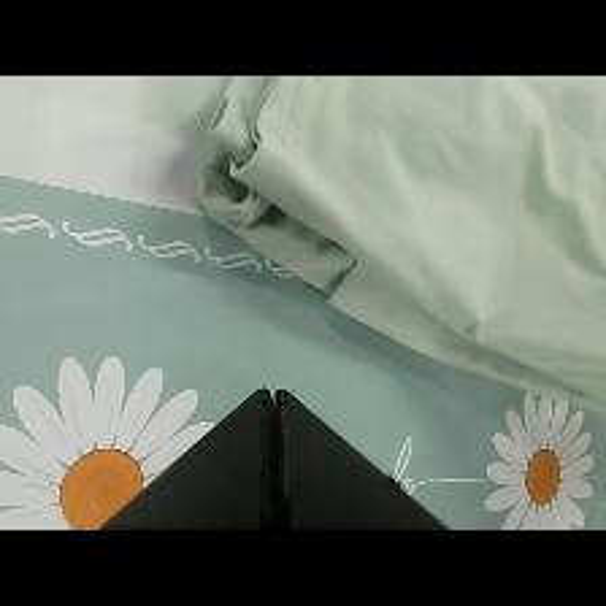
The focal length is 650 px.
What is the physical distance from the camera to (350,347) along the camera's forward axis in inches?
14.26

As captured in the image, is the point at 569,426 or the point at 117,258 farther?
the point at 569,426

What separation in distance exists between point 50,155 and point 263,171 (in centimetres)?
9.4

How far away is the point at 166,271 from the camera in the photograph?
30.3 cm

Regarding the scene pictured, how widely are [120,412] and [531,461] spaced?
0.961 ft

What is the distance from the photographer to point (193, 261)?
0.31 meters

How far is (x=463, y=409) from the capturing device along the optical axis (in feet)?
1.34

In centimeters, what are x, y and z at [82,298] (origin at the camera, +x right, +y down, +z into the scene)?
(-8.7, -0.6, 28.2)

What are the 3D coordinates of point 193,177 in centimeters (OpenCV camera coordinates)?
(-4.3, -6.5, 31.2)

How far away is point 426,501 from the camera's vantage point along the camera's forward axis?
0.39 m

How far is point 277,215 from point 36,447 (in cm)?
15.8

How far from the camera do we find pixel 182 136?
0.31 meters

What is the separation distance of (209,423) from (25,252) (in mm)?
115

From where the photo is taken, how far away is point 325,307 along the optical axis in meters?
0.35

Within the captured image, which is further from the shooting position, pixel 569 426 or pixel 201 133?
pixel 569 426

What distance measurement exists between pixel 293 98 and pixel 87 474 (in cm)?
20.1

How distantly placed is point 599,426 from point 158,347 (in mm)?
356

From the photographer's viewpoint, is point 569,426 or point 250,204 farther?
point 569,426

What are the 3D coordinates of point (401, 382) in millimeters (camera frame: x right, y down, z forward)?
(70, 41, 383)

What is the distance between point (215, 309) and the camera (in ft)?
1.04

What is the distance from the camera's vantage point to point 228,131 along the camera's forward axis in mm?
305
